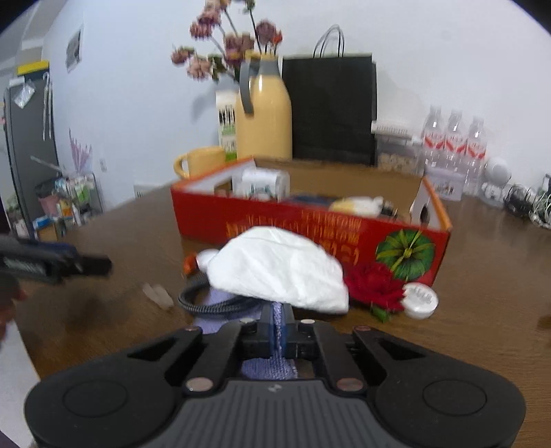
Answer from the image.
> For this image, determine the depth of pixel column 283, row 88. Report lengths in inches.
20.3in, roughly.
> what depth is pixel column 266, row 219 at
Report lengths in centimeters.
Close to 26.7cm.
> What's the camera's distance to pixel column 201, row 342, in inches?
It's about 3.2in away.
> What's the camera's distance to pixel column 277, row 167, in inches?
Depth: 18.7in.
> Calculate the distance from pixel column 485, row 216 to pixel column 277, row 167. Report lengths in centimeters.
That's roughly 46.6cm.
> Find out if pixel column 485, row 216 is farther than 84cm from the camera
Nope
